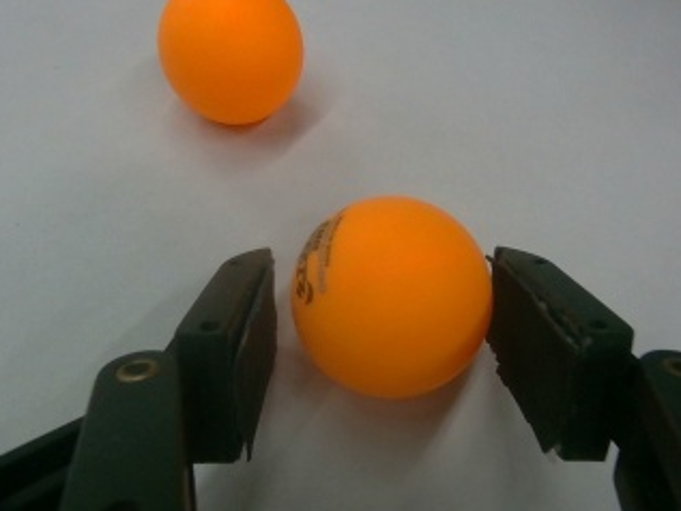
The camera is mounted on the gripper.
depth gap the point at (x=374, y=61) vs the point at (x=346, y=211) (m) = 0.089
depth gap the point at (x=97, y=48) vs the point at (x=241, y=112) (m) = 0.026
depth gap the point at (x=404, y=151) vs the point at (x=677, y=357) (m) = 0.081
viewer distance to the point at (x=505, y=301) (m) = 0.085
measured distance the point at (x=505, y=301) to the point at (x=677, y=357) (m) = 0.027
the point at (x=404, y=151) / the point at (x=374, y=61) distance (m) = 0.044
